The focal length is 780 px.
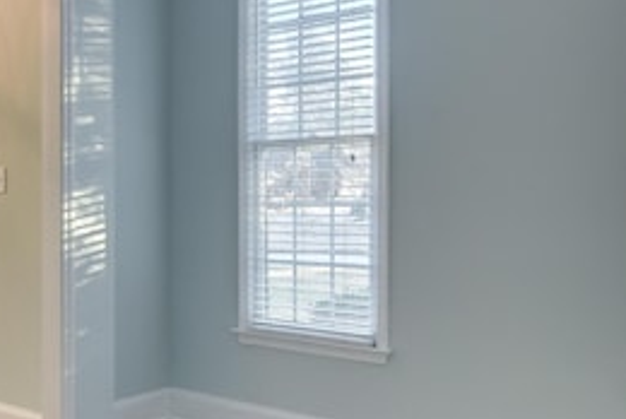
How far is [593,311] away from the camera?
3.08 meters

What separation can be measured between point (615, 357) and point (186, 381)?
2.20m

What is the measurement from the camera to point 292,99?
150 inches

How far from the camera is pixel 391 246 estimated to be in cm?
353

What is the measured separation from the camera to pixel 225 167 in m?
4.07

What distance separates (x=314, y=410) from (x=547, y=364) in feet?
3.76

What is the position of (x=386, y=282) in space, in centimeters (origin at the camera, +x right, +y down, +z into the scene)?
(32, 33, 353)

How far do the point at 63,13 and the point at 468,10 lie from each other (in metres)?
1.74

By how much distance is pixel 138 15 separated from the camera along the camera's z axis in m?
4.09

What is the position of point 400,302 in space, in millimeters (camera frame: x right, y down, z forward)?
(376, 409, 3514)

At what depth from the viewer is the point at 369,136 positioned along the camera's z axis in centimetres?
359

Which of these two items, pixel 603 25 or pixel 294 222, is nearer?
pixel 603 25

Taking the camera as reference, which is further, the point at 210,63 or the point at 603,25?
the point at 210,63

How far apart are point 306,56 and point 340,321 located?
1.27 m

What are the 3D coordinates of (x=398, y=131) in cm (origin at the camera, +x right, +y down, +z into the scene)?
(37, -34, 350)

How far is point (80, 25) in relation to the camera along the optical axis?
3437 mm

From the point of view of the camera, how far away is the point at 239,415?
401 cm

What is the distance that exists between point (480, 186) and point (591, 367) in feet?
2.66

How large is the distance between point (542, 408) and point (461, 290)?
0.55 meters

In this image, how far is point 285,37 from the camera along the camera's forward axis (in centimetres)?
385
